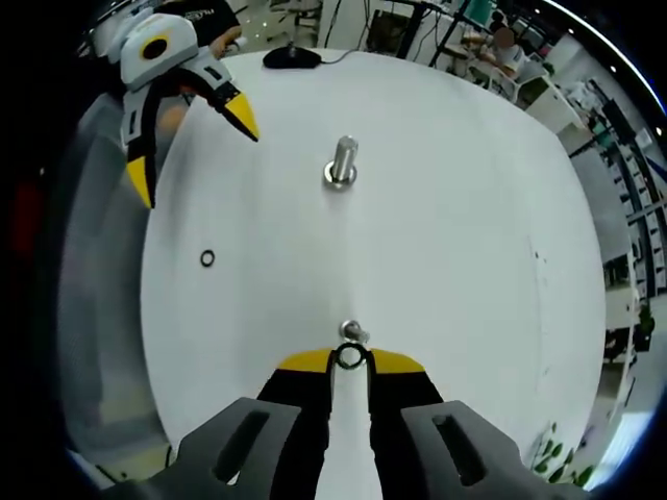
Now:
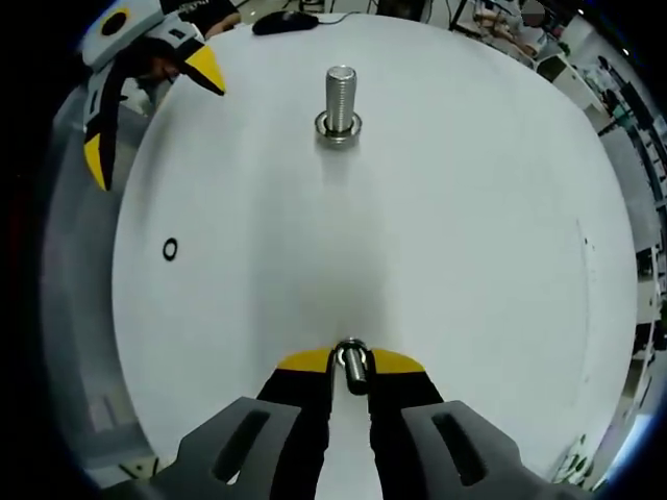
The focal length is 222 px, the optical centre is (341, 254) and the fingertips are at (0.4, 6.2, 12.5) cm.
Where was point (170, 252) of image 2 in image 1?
[207, 261]
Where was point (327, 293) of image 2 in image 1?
[331, 300]
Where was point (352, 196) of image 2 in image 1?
[350, 228]
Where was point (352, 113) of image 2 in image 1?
[352, 165]
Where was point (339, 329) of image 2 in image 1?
[339, 332]
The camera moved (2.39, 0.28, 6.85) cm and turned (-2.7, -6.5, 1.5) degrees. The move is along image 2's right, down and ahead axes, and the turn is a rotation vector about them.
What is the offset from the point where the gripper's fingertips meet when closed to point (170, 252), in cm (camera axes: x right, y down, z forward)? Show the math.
Match in image 1: (207, 261)
Lens distortion: too large to triangulate
Depth ≈ 14.2 cm
Right of the camera ≈ -14.0 cm
Down from the camera ≈ -0.2 cm
Offset = (right, down, depth) − fingertips = (-14.0, -0.2, 14.2) − (0.4, 6.2, 12.5) = (-14.4, -6.4, 1.7) cm
If I closed now, would that point be between the fingertips? no
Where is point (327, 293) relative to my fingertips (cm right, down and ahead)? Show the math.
Match in image 1: (331, 300)
Lens distortion: small
Without the rotation = (331, 300) rotated by (2.7, 6.5, -1.5) degrees = (357, 289)
Parallax in x = 357 − 327 = 30 px
Pixels from centre = 357 − 341 = 16 px
Depth = (focal length × move right − pixels from centre × move ahead) / parallax = (222 × 2.39 − 16 × 6.85) / 30 = (530.58 − 109.6) / 30 = 420.98 / 30 = 14.0 cm
Right of the camera = (x − centre x) × depth / focal length = (327 − 341) × 14.0 / 222 = -0.9 cm
Down from the camera = (y − centre y) × depth / focal length = (293 − 254) × 14.0 / 222 = 2.5 cm
Offset = (right, down, depth) − fingertips = (-0.9, 2.5, 14.0) − (0.4, 6.2, 12.5) = (-1.3, -3.7, 1.5) cm
If I closed now, would that point be between the fingertips? no
